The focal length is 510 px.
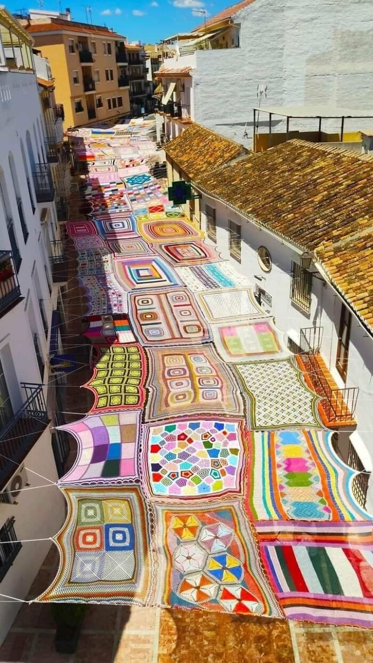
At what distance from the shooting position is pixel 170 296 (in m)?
11.4

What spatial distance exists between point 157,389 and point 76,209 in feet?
53.8

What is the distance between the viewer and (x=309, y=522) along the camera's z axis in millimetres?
6707

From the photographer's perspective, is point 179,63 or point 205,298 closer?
point 205,298

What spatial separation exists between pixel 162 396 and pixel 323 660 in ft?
16.2

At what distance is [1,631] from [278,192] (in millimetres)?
11481

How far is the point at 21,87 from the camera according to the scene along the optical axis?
1327 centimetres

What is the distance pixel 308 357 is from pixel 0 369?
6304 millimetres

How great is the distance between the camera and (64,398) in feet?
46.7

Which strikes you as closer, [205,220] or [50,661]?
[50,661]

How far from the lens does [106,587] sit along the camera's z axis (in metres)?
6.26

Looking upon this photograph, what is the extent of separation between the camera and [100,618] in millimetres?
9078

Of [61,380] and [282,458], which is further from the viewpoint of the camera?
[61,380]

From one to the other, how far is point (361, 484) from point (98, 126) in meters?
36.1

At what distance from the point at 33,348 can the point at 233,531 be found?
5.38 metres

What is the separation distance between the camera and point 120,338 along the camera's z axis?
10.1 meters

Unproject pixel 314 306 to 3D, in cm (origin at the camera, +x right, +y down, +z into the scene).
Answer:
(286, -57, 1148)

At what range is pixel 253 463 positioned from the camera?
7.43 meters

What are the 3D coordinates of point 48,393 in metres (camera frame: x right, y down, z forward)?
(-3.03, 1.36, 11.23)

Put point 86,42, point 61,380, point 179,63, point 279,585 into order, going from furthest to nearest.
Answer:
1. point 86,42
2. point 179,63
3. point 61,380
4. point 279,585

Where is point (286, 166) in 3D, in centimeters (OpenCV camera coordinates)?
(294, -485, 1502)

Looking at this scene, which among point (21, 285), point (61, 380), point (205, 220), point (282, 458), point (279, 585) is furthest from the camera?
point (205, 220)

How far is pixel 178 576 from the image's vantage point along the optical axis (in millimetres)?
6273
